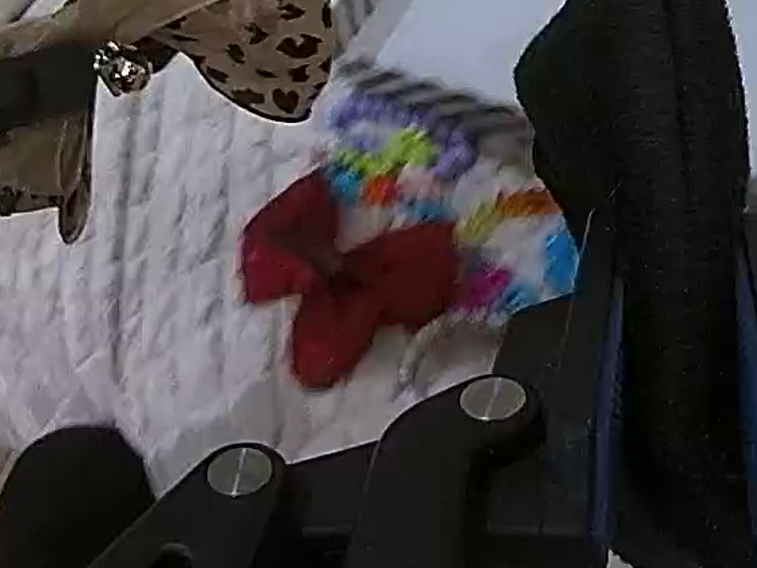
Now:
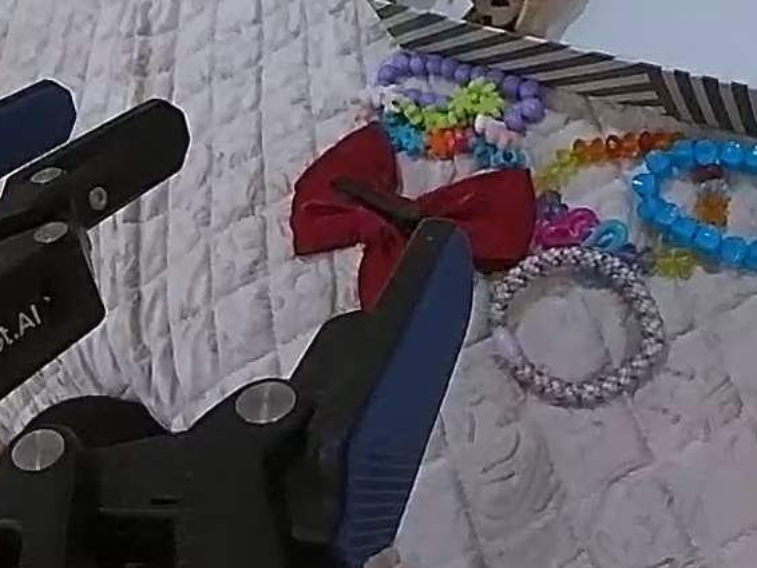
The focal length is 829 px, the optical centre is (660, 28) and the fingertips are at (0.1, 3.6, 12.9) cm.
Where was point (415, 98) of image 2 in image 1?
[358, 143]
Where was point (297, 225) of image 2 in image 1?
[246, 271]
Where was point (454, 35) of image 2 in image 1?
[387, 81]
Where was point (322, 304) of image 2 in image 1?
[263, 351]
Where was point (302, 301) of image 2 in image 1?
[247, 347]
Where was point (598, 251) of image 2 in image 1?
[506, 313]
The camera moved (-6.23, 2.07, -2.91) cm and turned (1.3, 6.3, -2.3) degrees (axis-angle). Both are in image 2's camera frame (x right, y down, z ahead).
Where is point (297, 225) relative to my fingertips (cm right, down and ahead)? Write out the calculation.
Same point in image 1: (246, 271)
Lens distortion: too large to triangulate
Estimated depth: about 31.3 cm
Right of the camera: about -15.0 cm
Down from the camera: about 8.1 cm
Offset = (right, down, depth) - fingertips = (-15.0, 8.1, 31.3) - (0.1, 3.6, 12.9) = (-15.1, 4.5, 18.4) cm
Between the fingers? no
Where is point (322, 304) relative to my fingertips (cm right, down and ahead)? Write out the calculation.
Same point in image 1: (263, 351)
Lens distortion: too large to triangulate
Estimated depth: about 29.5 cm
Right of the camera: about -13.3 cm
Down from the camera: about 10.9 cm
Offset = (right, down, depth) - fingertips = (-13.3, 10.9, 29.5) - (0.1, 3.6, 12.9) = (-13.4, 7.3, 16.6) cm
Between the fingers? no
